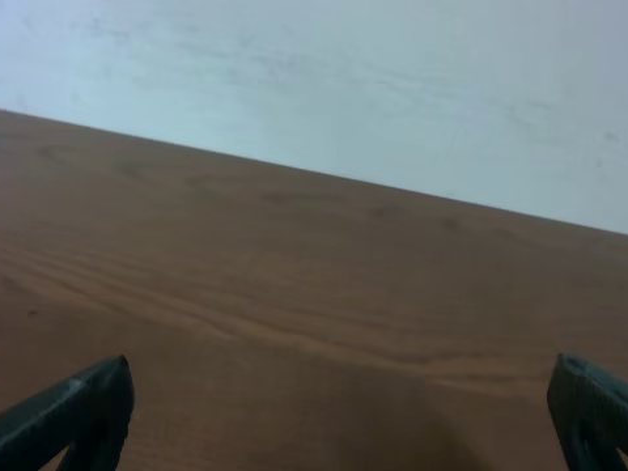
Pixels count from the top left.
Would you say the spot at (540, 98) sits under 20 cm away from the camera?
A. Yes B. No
B

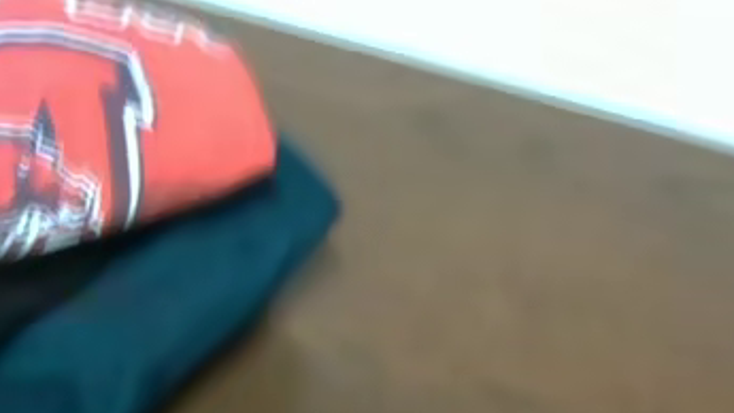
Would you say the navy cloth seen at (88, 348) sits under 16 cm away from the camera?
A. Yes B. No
B

